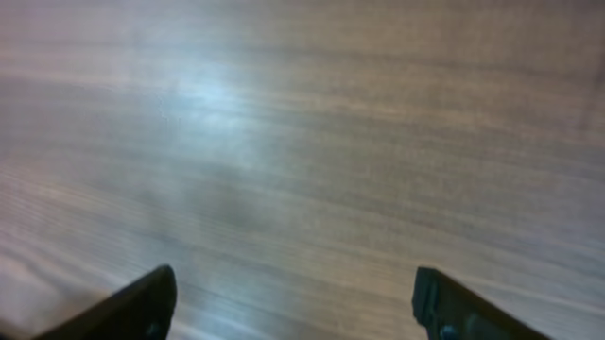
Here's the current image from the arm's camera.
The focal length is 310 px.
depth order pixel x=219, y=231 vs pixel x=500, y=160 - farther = pixel x=219, y=231
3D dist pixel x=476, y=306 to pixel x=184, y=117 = 32.5 cm
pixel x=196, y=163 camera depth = 32.9 cm
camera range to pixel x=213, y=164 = 32.3 cm
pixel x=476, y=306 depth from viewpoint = 6.8 cm
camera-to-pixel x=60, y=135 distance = 39.0 cm
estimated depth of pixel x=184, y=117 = 33.4 cm
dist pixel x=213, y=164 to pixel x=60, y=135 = 23.0 cm
